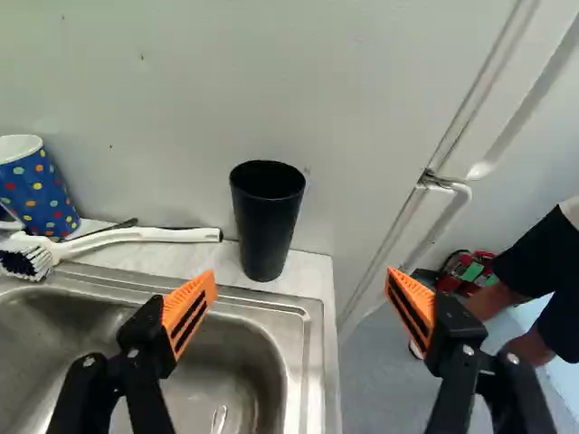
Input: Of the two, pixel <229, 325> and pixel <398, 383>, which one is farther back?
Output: pixel <398, 383>
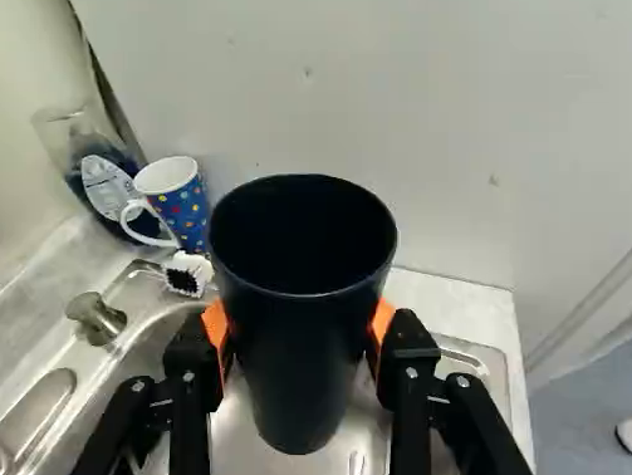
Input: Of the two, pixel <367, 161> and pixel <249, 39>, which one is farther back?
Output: pixel <367, 161>
